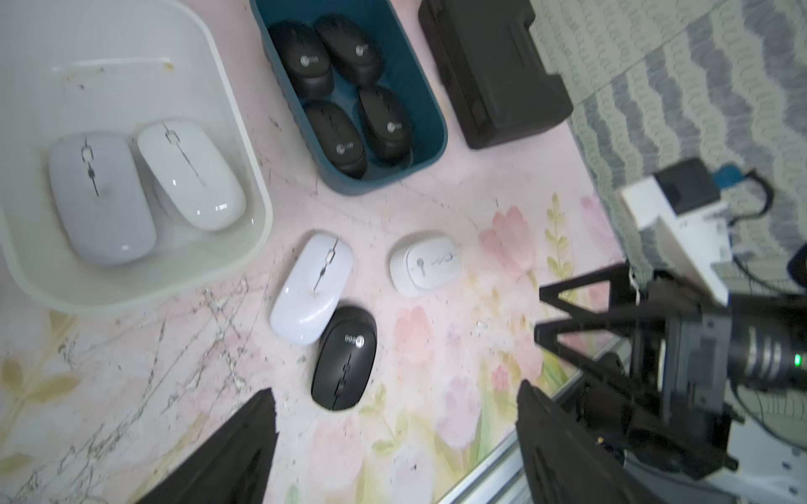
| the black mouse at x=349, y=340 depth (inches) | 11.3 |
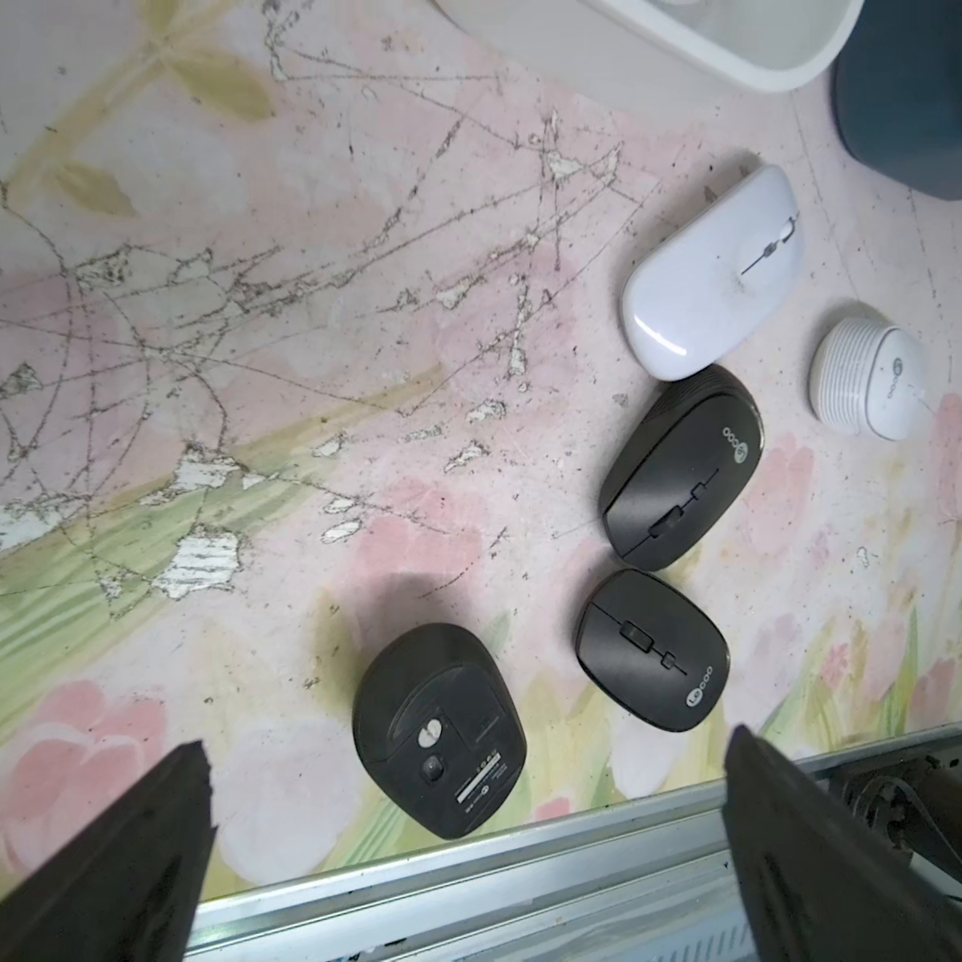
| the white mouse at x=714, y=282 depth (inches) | 9.1 |
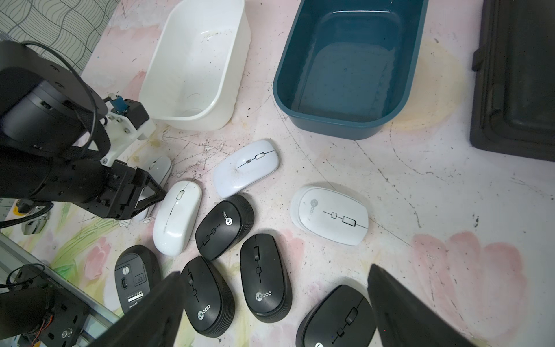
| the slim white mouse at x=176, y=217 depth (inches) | 11.6 |
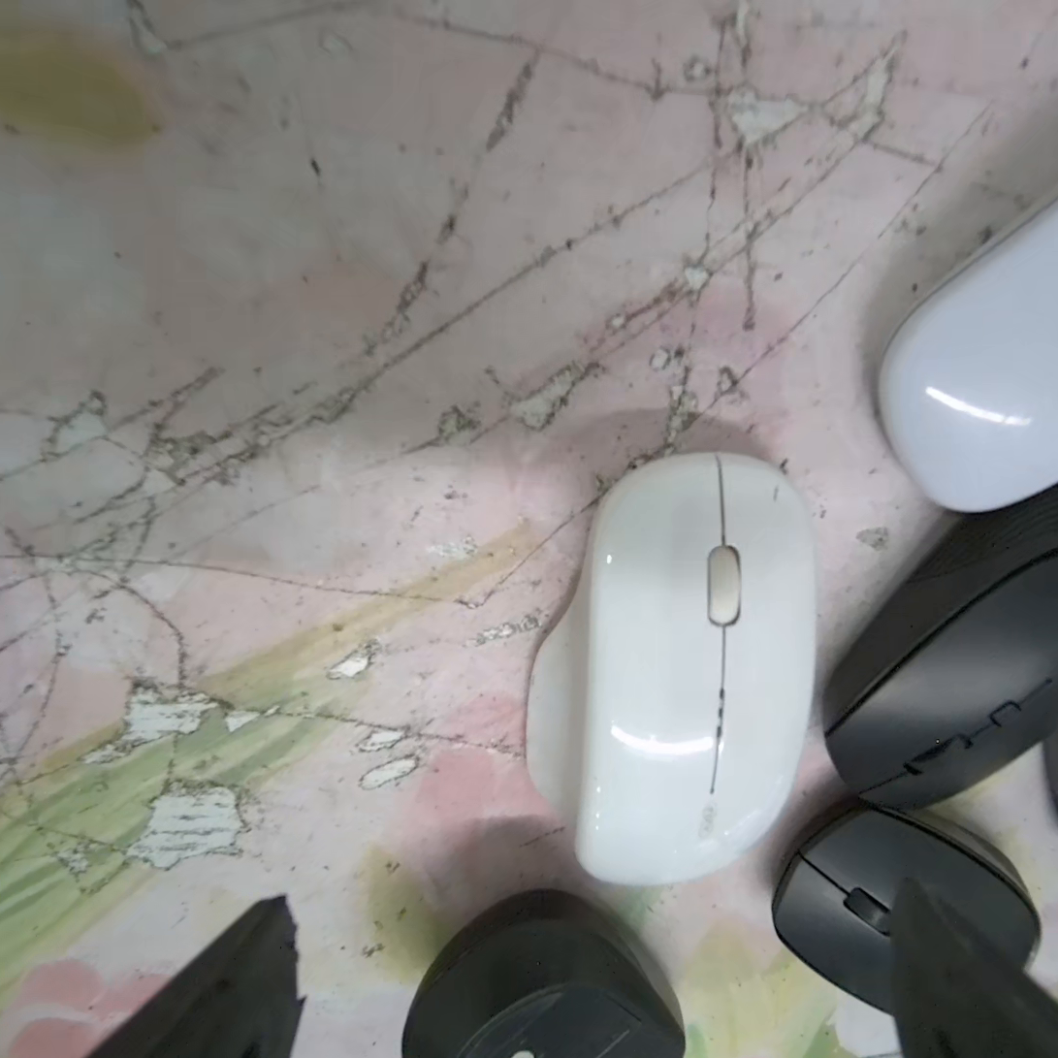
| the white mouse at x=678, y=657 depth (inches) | 5.5 |
